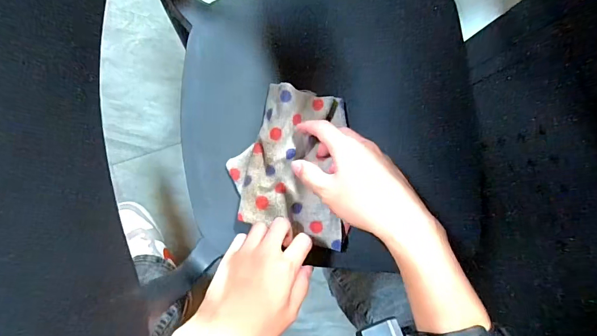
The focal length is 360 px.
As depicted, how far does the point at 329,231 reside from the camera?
0.381 m

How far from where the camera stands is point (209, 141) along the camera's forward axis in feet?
1.329

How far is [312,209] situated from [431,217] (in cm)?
13.8

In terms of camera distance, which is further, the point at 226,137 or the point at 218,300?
the point at 226,137

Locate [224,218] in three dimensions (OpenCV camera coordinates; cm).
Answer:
(-8.2, 5.6, 39.5)

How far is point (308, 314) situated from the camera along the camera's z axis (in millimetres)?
800

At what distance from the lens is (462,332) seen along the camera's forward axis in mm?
251

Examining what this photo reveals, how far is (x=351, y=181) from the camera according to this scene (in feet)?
0.967

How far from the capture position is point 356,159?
30.3cm

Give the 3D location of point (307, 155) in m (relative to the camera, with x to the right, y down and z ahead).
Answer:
(0.011, -0.015, 0.411)

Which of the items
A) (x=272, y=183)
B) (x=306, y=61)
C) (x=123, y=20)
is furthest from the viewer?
(x=123, y=20)

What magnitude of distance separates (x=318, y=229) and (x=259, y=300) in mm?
109

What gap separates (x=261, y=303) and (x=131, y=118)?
2.078 feet

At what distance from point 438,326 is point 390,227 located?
76 mm

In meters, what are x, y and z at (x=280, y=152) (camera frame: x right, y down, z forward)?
(-0.020, -0.016, 0.379)

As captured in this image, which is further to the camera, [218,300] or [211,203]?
[211,203]

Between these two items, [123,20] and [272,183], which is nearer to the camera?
[272,183]

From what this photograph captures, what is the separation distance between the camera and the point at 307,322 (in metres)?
0.799

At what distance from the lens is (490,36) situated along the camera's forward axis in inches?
17.24

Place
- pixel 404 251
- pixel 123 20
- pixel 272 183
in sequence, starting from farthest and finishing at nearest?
pixel 123 20
pixel 272 183
pixel 404 251

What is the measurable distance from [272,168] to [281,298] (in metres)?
0.134

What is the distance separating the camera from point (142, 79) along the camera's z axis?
0.805 meters

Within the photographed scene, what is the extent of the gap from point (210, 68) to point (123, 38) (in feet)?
1.672
